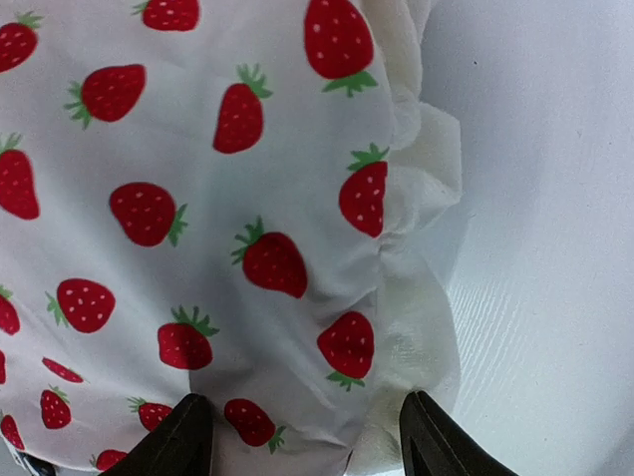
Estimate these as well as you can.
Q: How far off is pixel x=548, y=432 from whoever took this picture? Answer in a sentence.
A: Its depth is about 7.0 inches.
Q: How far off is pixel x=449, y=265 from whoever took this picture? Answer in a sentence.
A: Its depth is about 6.9 inches.
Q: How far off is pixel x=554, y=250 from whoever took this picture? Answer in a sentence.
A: Its depth is about 6.1 inches.
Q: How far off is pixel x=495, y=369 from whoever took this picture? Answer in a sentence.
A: Its depth is about 7.1 inches.
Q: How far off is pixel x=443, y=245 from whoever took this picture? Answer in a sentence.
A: Its depth is about 6.8 inches.
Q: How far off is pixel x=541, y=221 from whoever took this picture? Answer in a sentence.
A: Its depth is about 6.1 inches.
